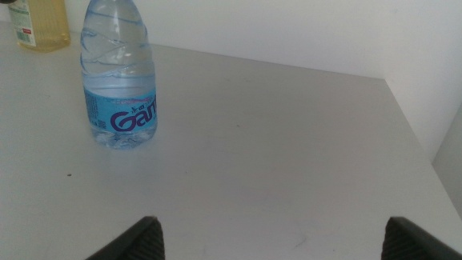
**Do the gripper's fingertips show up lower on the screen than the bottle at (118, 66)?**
Yes.

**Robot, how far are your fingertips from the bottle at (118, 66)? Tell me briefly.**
I'd put it at 25.6cm.

